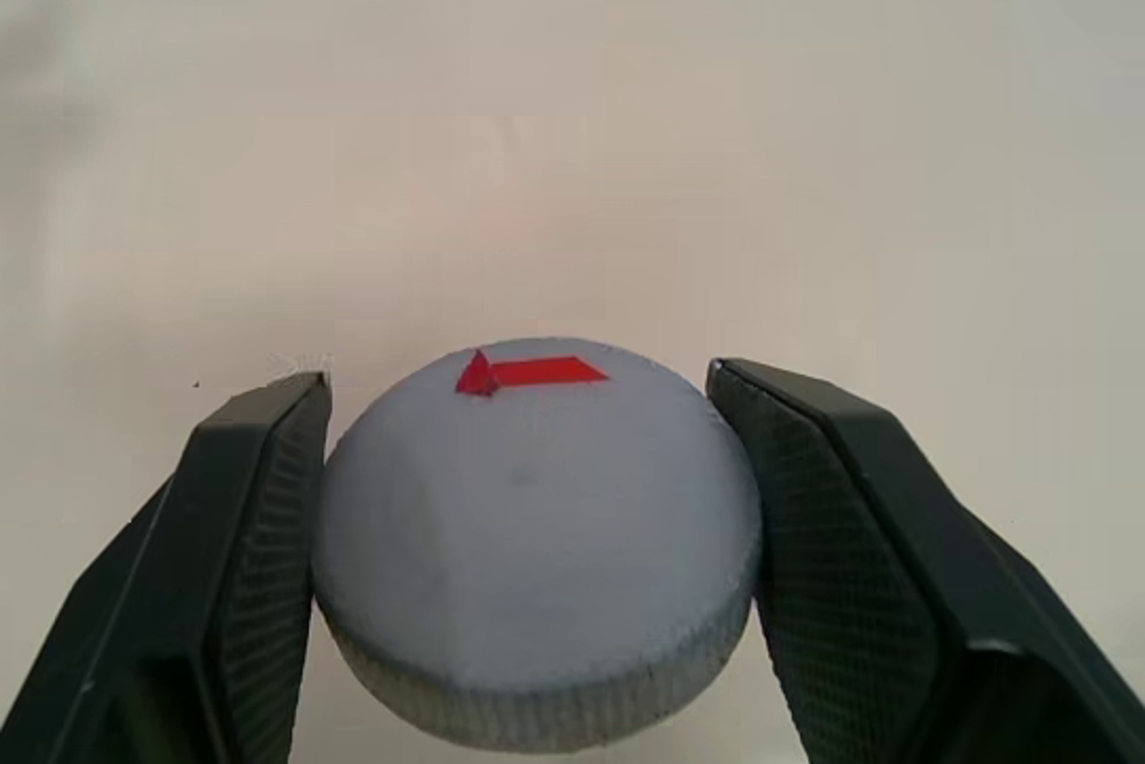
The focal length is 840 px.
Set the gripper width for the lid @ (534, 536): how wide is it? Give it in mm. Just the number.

44

